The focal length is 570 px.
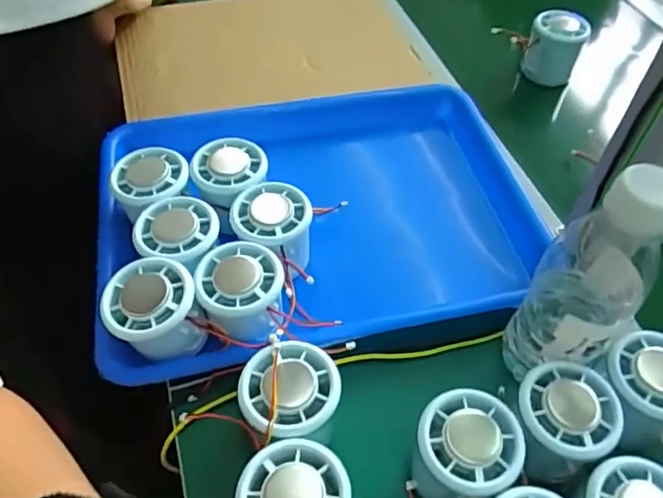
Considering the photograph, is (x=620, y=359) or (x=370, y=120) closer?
(x=620, y=359)

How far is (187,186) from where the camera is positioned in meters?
0.42

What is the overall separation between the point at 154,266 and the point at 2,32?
0.22 metres

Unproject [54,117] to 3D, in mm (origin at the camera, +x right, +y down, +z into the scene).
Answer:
(-243, -116, 508)

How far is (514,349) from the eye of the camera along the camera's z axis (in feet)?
1.29

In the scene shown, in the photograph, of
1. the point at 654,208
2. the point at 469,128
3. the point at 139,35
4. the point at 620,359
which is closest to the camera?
the point at 654,208

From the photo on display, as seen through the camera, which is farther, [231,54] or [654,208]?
[231,54]

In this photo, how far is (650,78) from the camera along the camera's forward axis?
30.4cm

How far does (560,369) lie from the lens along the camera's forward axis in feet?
1.08

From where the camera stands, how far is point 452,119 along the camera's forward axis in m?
0.54

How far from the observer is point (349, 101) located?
0.53 m

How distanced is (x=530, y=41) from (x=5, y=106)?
1.648 ft

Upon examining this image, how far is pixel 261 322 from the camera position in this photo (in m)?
0.37

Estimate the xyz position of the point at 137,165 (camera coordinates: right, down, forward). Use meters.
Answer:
(-0.145, -0.062, 0.429)

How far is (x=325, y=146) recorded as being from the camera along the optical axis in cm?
54.8

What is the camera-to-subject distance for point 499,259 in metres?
0.56

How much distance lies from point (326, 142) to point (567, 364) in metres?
0.31

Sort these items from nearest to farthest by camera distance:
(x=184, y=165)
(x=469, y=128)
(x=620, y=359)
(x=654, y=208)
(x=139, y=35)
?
(x=654, y=208) < (x=620, y=359) < (x=184, y=165) < (x=469, y=128) < (x=139, y=35)

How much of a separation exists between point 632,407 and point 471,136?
294mm

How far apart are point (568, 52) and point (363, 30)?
0.874 ft

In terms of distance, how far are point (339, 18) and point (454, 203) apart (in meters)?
0.30

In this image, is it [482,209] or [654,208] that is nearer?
[654,208]

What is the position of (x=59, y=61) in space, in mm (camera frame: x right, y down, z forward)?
(-223, -154, 475)
